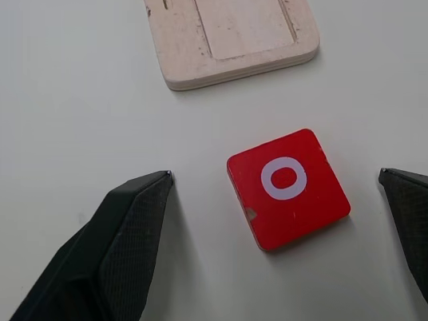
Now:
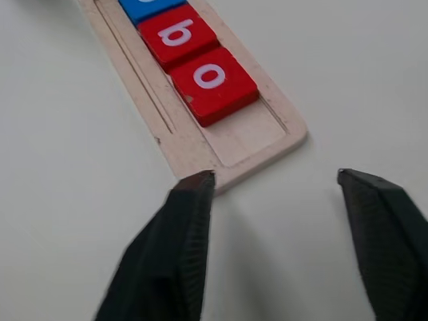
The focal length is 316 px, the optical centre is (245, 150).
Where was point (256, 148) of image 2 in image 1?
[256, 49]
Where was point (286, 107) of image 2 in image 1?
[303, 13]
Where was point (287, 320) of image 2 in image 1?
[233, 233]
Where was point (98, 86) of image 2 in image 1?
out of view
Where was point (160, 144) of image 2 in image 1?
[149, 17]
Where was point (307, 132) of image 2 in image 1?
[318, 47]
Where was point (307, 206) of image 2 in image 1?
[293, 126]
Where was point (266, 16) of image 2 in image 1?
out of view
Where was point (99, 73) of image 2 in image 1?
out of view
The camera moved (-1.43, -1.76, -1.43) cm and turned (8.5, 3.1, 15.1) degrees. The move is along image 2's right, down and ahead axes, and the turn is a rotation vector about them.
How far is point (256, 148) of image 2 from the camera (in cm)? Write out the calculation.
In image 1: (256, 49)
Lens distortion: small
With the camera's turn undone = (256, 49) rotated by (-8.5, -3.1, -15.1) degrees = (219, 101)
Parallax in y = 101 − 148 = -47 px
Pixels from centre = 101 − 150 = -49 px
Depth = (focal length × move down − pixels from centre × move ahead) / parallax = (316 × (-1.76) − (-49) × (-1.43)) / (-47) = (-556.16 − 70.07) / (-47) = -626.23 / (-47) = 13.3 cm
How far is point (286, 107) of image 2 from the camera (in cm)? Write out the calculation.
In image 1: (303, 13)
Lens distortion: small
With the camera's turn undone = (303, 13) rotated by (-8.5, -3.1, -15.1) degrees = (254, 58)
Parallax in y = 58 − 107 = -49 px
Pixels from centre = 58 − 150 = -92 px
Depth = (focal length × move down − pixels from centre × move ahead) / parallax = (316 × (-1.76) − (-92) × (-1.43)) / (-49) = (-556.16 − 131.56) / (-49) = -687.72 / (-49) = 14.0 cm
